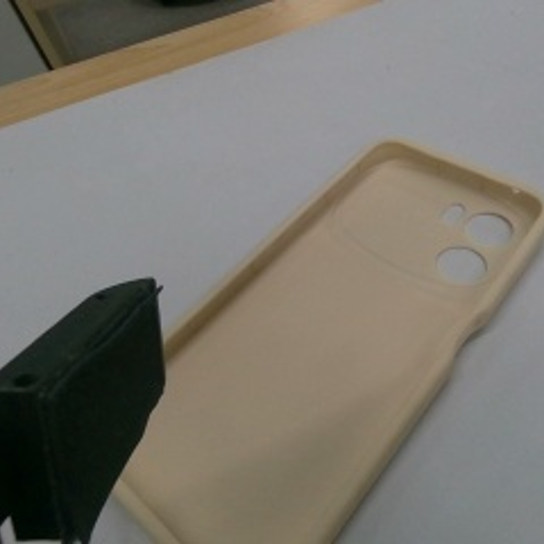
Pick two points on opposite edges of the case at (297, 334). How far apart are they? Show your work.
Real size ≈ 8.4 cm
Edge pixels: (225, 283), (418, 419)
Apparent size = sqrt((418 - 225)^2 + (419 - 283)^2) = 236 px
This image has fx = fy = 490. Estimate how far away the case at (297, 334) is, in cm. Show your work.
Depth = focal length * real size / apparent size = 490 * 8.4 / 236 = 17.4 cm
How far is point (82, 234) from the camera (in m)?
0.213
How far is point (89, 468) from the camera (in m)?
0.071
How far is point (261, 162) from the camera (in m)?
0.231
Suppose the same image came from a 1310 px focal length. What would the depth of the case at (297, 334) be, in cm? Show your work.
Depth = focal length * real size / apparent size = 1310 * 8.4 / 236 = 46.6 cm
